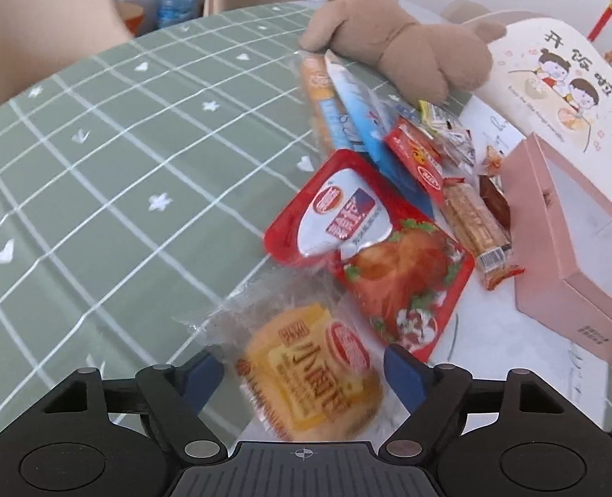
What's the depth to the spot at pixel (141, 126) (centimeters)? 22.3 centimeters
Which lies at a shorter distance from the camera: the spot at pixel (50, 228) or the spot at pixel (482, 345)? the spot at pixel (50, 228)
how far the spot at pixel (558, 201) from the spot at pixel (376, 325)
Measure in centimeters. 21.6 centimeters
